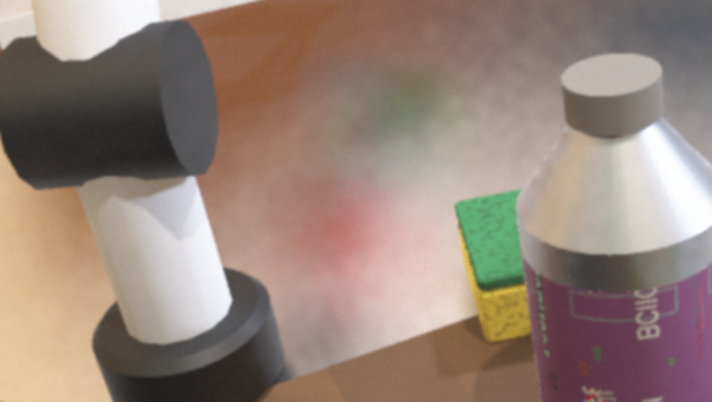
Q1. Need to know the nearer one: the bottle located at (628, 286) or the surface at (85, 37).
A1. The bottle located at (628, 286)

Q2. Need to know the nearer one: the surface at (79, 83) or the surface at (628, 86).
A2. The surface at (628, 86)

Q3. Need to know the nearer one: the surface at (421, 42) or the surface at (480, 280).
A3. The surface at (480, 280)

Q4. Tell me the distance from the camera to the surface at (312, 310).
A4. ~524 millimeters

Q5. The surface at (248, 354) is less than 200 millimeters from camera, true? Reply YES or NO.
A5. NO

Q6. How far off is the bottle located at (628, 286) from the surface at (79, 83)?
A6. ~198 millimeters

Q7. how far apart the surface at (628, 86) and the surface at (248, 354)
A7. ~195 millimeters

Q8. Estimate the distance that separates the surface at (480, 280) and the surface at (312, 310).
A8. ~95 millimeters

